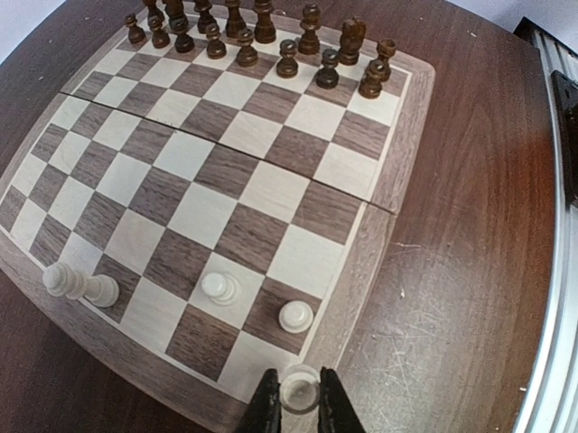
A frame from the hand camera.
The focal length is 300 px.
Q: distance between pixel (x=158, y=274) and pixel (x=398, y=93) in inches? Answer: about 7.6 inches
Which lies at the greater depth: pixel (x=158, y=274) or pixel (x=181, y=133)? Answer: pixel (x=181, y=133)
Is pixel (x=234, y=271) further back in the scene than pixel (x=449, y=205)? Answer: no
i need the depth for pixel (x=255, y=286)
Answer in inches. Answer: about 5.8 inches
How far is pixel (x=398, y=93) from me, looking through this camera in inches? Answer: about 7.5 inches
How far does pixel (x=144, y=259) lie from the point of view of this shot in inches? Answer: about 5.9 inches
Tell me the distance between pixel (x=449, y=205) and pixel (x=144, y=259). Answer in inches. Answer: about 7.7 inches
